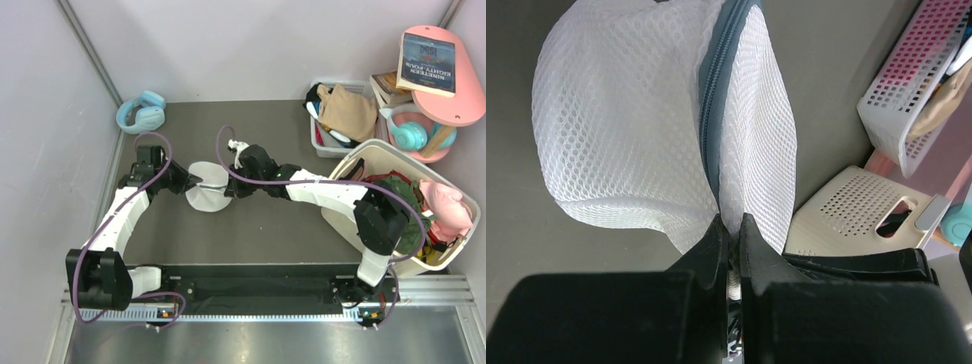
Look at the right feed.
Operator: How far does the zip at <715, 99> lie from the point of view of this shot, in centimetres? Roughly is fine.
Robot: 14 cm
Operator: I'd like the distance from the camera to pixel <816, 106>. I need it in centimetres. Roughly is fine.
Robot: 44 cm
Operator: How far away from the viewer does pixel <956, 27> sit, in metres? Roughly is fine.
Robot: 0.45 m
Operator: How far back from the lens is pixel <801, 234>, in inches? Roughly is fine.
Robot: 21 in
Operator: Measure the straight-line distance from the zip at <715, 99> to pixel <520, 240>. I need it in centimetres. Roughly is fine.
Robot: 19 cm
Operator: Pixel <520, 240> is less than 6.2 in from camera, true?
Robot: no
